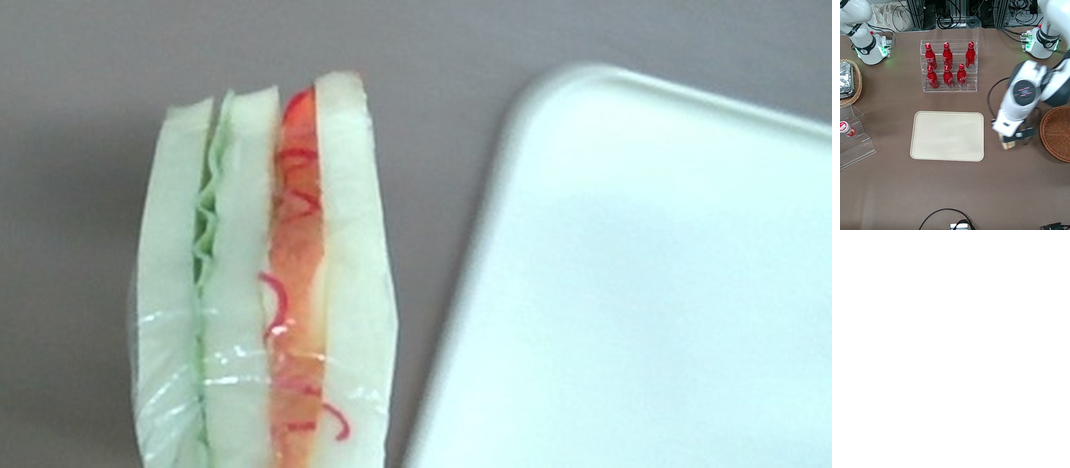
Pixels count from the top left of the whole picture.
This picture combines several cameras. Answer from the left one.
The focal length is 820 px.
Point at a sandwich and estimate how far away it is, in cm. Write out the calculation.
Pixel: (266, 376)
Opposite edges: (136, 423), (389, 423)
Size in the image = 389 - 136 = 253 px
True size ≈ 4.4 cm
Distance from the camera = focal length * true size / size in the image = 820 * 4.4 / 253 = 14.3 cm
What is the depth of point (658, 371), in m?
0.352
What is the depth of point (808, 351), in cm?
34.7
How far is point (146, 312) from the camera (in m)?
0.152
